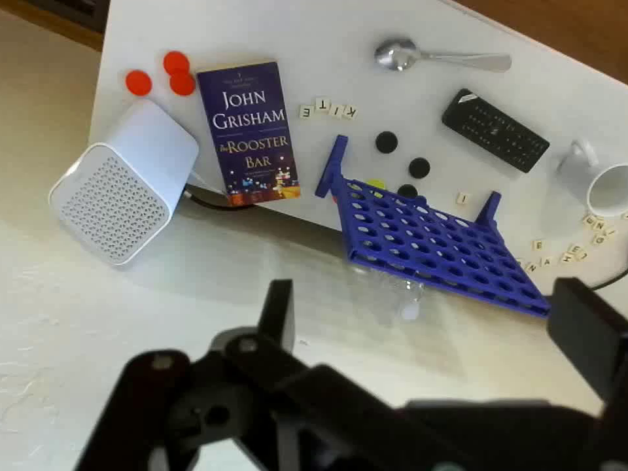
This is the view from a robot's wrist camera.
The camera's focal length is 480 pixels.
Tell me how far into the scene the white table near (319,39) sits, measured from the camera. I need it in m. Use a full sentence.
The white table near (319,39) is at a depth of 0.624m.
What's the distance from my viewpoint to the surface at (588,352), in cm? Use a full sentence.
In camera coordinates, the surface at (588,352) has a depth of 13.3cm.
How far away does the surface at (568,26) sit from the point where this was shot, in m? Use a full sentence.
The surface at (568,26) appears at a camera distance of 1.312m.
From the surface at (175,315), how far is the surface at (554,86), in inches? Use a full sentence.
Measured point to point, the surface at (175,315) and the surface at (554,86) are 23.2in apart.
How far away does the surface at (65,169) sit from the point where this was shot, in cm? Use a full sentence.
Looking through the camera, the surface at (65,169) is about 67.4cm away.
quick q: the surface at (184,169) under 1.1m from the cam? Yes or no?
Yes.
